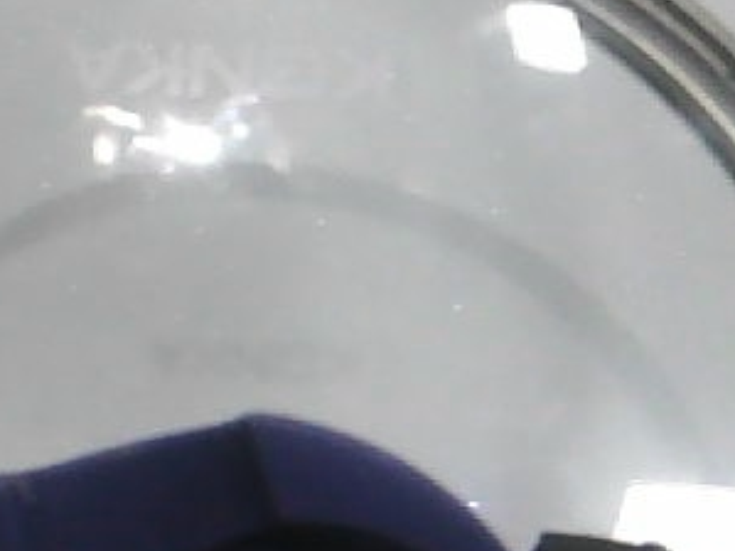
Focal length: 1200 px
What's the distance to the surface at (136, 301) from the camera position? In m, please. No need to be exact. 0.20m
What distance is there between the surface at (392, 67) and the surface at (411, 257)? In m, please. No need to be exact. 0.03m
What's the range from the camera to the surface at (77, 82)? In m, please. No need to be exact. 0.19m
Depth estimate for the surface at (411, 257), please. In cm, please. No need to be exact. 20cm
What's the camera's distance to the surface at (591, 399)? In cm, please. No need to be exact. 20cm
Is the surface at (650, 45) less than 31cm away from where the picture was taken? Yes
